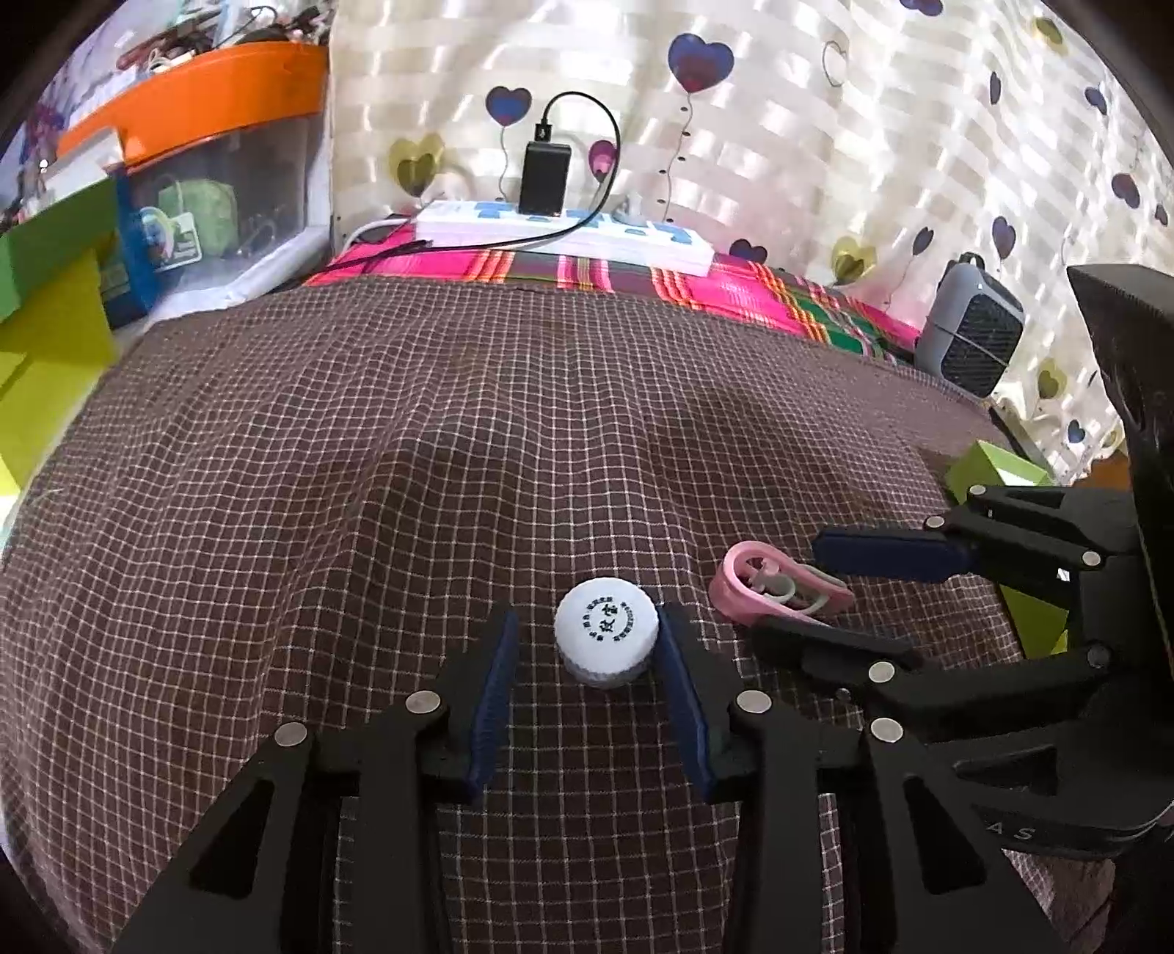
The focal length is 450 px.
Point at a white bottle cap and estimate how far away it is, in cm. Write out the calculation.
Position in the image: (605, 640)
Edge pixels: (588, 684), (620, 579)
Size in pixels = √((620 − 588)² + (684 − 579)²) = 110 px
Physical size ≈ 3.0 cm
Distance from the camera = focal length × physical size / size in pixels = 450 × 3.0 / 110 = 12.3 cm
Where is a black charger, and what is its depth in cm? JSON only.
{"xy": [546, 179], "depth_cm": 30.3}
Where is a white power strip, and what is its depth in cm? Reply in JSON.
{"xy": [612, 244], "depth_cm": 33.2}
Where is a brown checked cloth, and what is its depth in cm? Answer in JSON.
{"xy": [440, 455], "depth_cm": 15.9}
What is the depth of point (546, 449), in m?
0.174
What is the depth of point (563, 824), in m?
0.090
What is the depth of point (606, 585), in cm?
12.3
